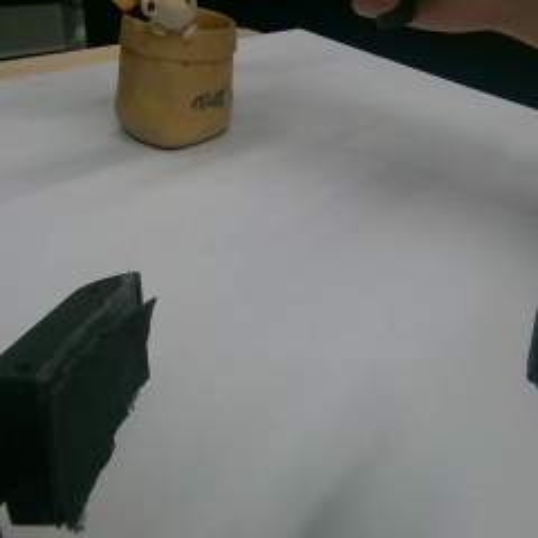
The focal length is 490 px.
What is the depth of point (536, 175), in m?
0.408
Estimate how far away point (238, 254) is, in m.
0.262
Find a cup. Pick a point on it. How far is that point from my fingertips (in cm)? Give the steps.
Where the fingertips would meet: pixel (337, 301), depth: about 11.4 cm
Cup: pixel (173, 86), depth: about 31.3 cm
Forward = object depth - fingertip depth = 31.3 - 11.4 = 19.9 cm
Right of the fingertips: about -8.8 cm
Down from the fingertips: about -12.5 cm
Total distance = sqrt(forward^2 + right^2 + down^2) = sqrt(19.9^2 + (-8.8)^2 + (-12.5)^2) = 25.1 cm
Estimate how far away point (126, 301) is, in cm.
8.7
